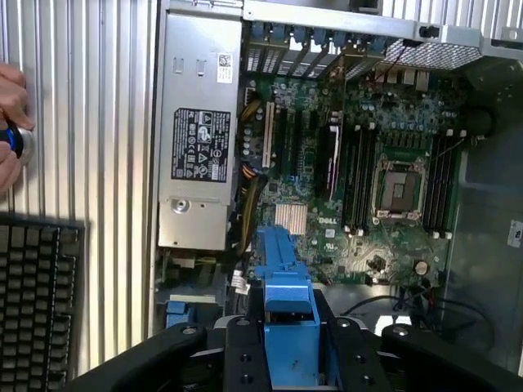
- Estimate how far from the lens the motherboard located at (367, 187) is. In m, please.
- 0.458 m or so.
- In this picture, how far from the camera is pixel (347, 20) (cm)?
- Somewhere near 28.6 cm.
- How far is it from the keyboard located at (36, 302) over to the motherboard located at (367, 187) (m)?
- Close to 0.484 m.
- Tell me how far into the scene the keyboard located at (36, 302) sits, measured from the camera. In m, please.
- Depth: 0.432 m.
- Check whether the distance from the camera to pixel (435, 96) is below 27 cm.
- No.
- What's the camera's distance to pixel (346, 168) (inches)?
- I'd estimate 17.9 in.
